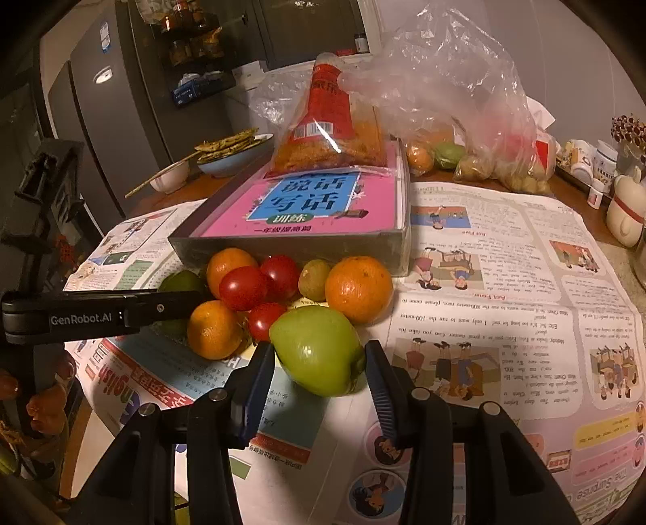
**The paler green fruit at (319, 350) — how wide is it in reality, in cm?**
I'd say 3.8 centimetres.

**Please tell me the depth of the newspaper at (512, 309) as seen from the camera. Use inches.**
Around 5.2 inches.

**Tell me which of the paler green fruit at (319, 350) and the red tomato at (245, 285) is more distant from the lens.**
The red tomato is further away.

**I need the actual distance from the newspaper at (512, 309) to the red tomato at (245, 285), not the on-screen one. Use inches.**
I get 7.0 inches.

